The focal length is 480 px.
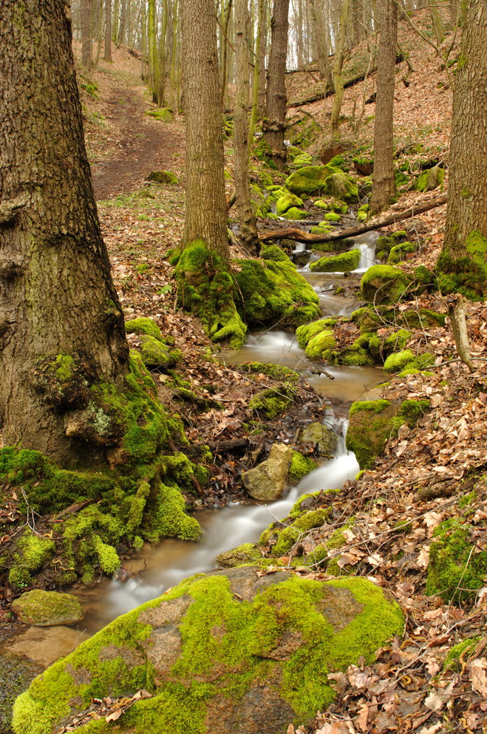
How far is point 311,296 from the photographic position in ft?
36.5

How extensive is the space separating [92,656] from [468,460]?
2.94 metres

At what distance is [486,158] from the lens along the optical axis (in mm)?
7576

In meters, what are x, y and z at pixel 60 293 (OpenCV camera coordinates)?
(-1.59, -0.63, 4.20)

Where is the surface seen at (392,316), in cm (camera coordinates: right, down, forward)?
(263, -89, 860)

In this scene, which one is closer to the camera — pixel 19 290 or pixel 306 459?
pixel 19 290

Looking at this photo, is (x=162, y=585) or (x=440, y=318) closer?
(x=162, y=585)

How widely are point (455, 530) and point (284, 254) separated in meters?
10.4

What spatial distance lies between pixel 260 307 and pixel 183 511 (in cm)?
582

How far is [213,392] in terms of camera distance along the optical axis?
7093 mm

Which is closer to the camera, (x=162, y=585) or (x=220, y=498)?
(x=162, y=585)

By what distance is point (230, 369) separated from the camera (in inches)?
311

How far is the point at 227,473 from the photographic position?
225 inches

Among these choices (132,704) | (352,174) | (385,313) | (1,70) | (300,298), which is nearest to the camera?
(132,704)

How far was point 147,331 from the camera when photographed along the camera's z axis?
7.39 metres

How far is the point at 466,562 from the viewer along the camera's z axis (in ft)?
8.82

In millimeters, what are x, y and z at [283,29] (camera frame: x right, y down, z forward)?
(1614, -13626, 19607)

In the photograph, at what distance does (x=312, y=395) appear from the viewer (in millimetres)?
7325

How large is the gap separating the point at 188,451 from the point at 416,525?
288 cm

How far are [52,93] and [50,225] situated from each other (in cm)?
106

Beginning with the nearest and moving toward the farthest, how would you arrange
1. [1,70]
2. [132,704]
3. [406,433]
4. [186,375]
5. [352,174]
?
[132,704]
[1,70]
[406,433]
[186,375]
[352,174]

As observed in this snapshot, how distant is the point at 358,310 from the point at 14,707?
27.1ft

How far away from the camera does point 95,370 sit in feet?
14.6
